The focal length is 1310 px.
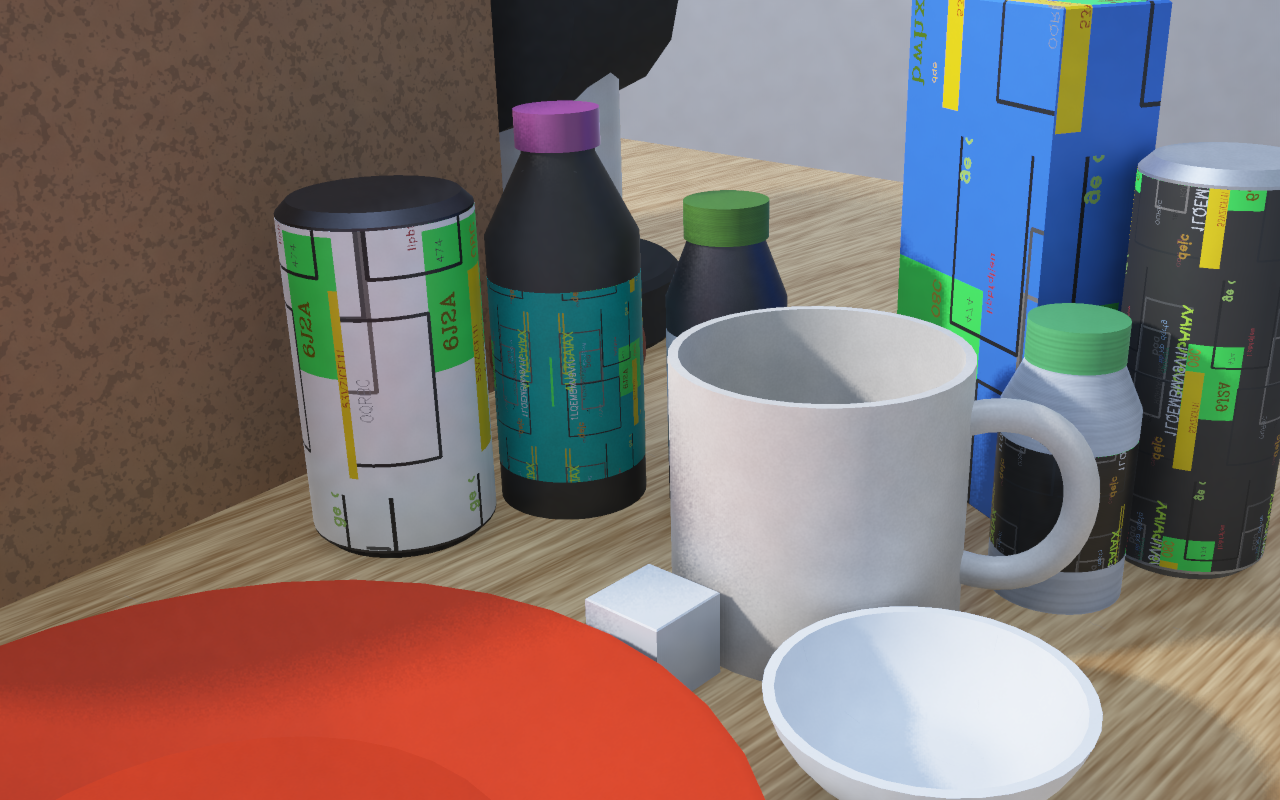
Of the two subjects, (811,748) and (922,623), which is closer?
(811,748)

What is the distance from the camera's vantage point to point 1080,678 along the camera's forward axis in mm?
330

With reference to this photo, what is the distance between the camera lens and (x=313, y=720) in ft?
1.168

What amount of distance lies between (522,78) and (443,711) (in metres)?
0.323

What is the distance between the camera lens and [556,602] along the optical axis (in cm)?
42.3

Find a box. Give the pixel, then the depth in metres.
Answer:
(1022, 169), 0.420 metres

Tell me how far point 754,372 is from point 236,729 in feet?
0.627

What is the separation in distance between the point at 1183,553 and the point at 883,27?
99.63 inches

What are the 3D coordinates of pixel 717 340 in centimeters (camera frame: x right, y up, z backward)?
(2.5, 1.9, -41.5)

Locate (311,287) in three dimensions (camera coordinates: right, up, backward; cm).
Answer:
(-10.5, 3.6, -41.9)

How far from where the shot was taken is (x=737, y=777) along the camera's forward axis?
0.303 metres

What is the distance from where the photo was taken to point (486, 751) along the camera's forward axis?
339 millimetres

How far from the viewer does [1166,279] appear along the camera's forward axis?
396 millimetres

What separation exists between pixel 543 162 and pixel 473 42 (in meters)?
0.130

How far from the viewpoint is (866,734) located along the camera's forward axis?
34.6cm

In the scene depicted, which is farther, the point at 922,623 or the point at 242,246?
the point at 242,246

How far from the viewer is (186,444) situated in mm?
474

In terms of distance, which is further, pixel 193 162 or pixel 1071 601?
pixel 193 162

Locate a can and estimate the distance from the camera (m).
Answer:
[389, 361], 0.424 m
